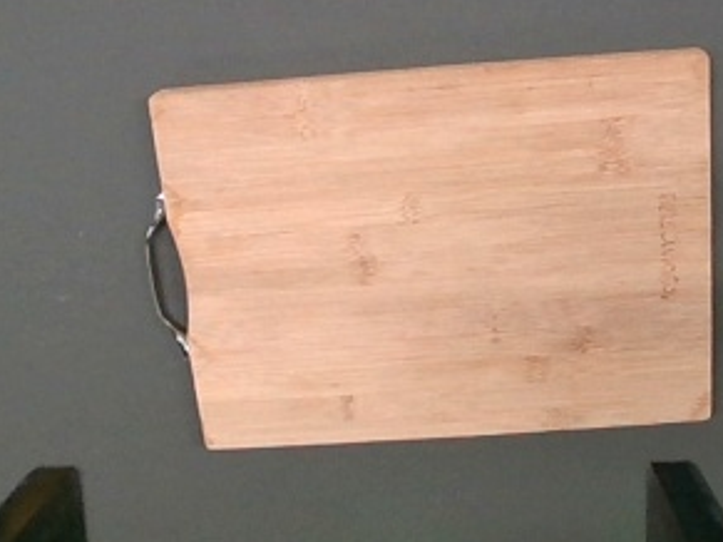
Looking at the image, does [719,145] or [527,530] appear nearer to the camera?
[719,145]

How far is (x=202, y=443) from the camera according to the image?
0.669 metres

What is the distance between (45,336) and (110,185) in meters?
0.115

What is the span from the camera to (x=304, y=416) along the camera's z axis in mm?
646

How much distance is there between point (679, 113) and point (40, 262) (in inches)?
16.10

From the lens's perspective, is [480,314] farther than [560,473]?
No

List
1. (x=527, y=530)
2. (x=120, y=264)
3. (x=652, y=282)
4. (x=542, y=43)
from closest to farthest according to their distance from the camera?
(x=542, y=43) → (x=652, y=282) → (x=120, y=264) → (x=527, y=530)

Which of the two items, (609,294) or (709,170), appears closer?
(709,170)

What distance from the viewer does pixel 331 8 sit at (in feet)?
1.832

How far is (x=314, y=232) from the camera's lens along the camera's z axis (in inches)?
23.56

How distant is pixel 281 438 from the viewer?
0.653 metres

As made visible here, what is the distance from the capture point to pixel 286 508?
681mm

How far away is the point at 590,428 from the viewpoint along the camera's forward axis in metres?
0.639

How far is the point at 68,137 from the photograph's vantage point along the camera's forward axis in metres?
0.602

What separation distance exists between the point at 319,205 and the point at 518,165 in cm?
12.3

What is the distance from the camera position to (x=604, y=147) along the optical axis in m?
0.561

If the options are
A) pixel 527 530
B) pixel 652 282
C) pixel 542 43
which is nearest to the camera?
pixel 542 43

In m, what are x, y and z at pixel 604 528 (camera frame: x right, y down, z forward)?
(0.166, 0.173, 0.665)

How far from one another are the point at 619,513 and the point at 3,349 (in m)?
0.424

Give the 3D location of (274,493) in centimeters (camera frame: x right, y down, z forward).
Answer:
(-5.7, 14.9, 67.8)

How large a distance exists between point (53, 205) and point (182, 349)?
0.123 m

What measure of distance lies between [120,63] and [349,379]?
24.3 cm

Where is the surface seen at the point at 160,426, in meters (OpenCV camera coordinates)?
(-0.133, 0.102, 0.667)
